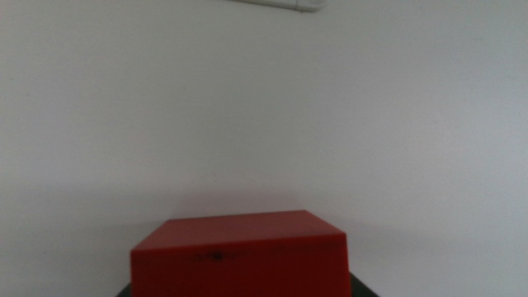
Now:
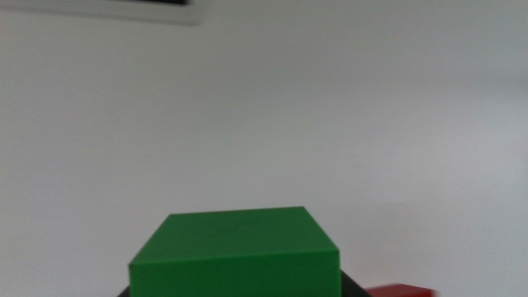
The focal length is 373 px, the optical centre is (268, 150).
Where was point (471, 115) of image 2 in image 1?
out of view
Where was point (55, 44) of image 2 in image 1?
[20, 74]
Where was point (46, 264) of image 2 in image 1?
out of view
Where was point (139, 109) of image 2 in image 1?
hidden
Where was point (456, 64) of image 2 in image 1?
out of view
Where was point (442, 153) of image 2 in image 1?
out of view
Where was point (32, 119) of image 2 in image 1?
out of view
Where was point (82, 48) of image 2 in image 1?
[71, 86]
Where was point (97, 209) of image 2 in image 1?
out of view
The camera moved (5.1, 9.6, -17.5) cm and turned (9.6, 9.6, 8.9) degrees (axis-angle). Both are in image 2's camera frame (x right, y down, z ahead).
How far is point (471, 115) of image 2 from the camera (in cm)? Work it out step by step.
Match in image 1: out of view, so can't triangulate
Depth ~ 33.9 cm
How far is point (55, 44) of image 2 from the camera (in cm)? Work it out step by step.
Match in image 1: (20, 74)
Lens distortion: small
With the camera's turn undone = (20, 74) rotated by (-9.6, -9.6, -8.9) degrees = (-84, 181)
Parallax in x = -84 - 55 = -139 px
Pixels from centre = -84 - 268 = -352 px
Depth = (focal length * move right - pixels from centre * move ahead) / parallax = (373 * 5.1 - (-352) * (-17.5)) / (-139) = (1902.3 - 6160) / (-139) = -4257.7 / (-139) = 30.6 cm
